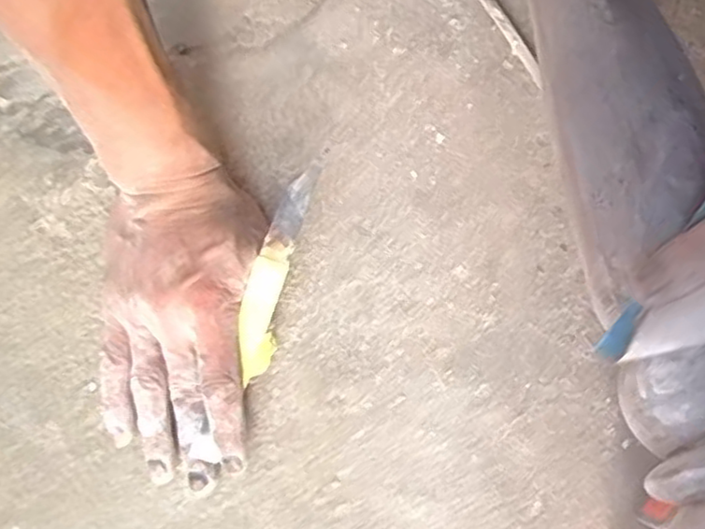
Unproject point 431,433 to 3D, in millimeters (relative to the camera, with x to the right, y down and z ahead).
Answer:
(45, 96, 392)

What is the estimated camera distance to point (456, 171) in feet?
1.408

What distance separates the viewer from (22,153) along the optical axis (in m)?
0.427

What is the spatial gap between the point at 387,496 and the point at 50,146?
0.292 metres

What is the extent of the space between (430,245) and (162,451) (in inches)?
7.62

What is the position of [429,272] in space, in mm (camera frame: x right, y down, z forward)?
(46, 5, 413)

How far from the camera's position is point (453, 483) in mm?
386

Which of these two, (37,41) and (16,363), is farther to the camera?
(16,363)

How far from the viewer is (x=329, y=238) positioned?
1.367 ft

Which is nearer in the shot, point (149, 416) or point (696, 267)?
point (696, 267)

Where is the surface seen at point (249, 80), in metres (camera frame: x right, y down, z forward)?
(-0.066, -0.117, 0.440)

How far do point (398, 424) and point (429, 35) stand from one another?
0.814ft

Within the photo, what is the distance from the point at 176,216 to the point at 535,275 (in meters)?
0.211

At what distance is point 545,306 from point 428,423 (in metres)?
0.098

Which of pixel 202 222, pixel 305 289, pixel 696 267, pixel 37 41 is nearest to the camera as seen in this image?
pixel 696 267

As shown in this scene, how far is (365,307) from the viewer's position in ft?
1.338

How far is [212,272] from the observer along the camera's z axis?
14.25 inches

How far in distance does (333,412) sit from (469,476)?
3.33 inches

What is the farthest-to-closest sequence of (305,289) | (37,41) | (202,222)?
(305,289), (202,222), (37,41)

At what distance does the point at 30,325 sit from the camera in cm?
40.2

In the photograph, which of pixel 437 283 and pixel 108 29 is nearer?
pixel 108 29

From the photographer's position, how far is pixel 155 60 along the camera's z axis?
0.324 metres

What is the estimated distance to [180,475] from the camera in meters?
0.382
